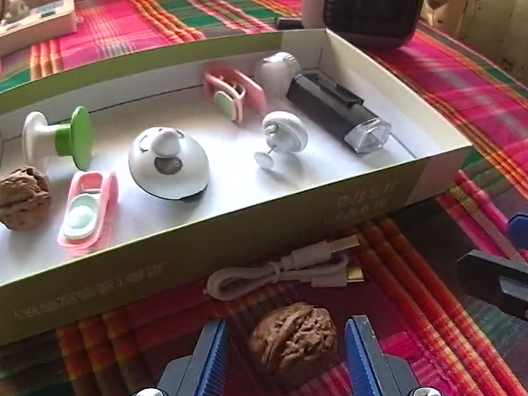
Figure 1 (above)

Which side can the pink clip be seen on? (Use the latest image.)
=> left
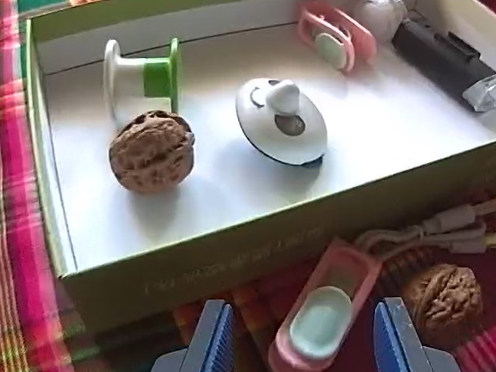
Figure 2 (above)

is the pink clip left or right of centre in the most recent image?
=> right
